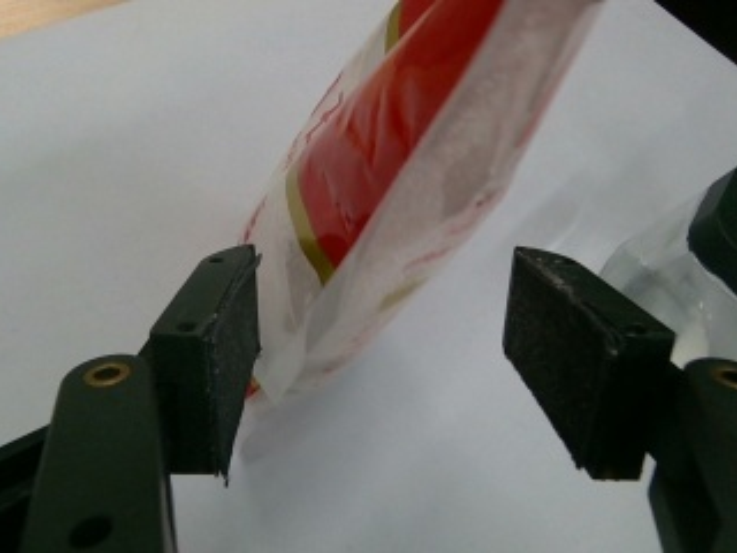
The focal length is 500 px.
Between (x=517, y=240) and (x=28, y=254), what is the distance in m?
0.246

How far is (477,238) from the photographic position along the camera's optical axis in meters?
0.285

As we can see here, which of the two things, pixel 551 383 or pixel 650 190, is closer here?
pixel 551 383

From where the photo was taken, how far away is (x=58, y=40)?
0.826 feet

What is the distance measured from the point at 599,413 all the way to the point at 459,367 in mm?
167

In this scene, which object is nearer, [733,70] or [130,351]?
[130,351]

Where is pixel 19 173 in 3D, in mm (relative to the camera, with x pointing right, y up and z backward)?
(-154, 45, -210)

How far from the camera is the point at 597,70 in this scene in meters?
0.414

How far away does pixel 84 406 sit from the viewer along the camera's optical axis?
0.062 meters

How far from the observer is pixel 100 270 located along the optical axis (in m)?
0.201

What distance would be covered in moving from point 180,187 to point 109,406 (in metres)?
0.190

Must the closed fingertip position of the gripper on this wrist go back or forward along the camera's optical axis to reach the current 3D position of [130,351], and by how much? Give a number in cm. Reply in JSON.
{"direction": "forward", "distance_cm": 7.9}

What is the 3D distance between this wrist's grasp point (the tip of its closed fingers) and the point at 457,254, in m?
0.169

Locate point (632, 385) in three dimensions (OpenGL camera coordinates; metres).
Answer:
(0.038, -0.016, -0.076)

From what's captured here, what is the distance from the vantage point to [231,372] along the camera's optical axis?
0.275 ft

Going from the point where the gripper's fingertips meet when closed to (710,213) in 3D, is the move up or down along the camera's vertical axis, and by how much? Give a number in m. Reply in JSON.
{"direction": "up", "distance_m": 0.030}

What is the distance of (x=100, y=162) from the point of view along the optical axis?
226 mm

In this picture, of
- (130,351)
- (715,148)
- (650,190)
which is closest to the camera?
(130,351)

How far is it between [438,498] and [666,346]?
15.8 cm

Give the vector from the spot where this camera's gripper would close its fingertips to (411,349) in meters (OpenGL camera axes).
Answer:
(0.018, -0.032, -0.125)

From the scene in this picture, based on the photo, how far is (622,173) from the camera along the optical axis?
0.361 m

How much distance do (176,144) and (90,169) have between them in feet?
0.140

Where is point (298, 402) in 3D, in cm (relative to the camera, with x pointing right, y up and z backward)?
(-2.9, -5.2, -20.6)

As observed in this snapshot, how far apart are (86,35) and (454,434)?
0.279m

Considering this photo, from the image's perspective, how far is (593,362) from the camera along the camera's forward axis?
7.8cm

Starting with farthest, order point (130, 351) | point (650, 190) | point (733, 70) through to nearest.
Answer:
point (733, 70), point (650, 190), point (130, 351)

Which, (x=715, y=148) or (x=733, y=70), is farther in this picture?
(x=733, y=70)
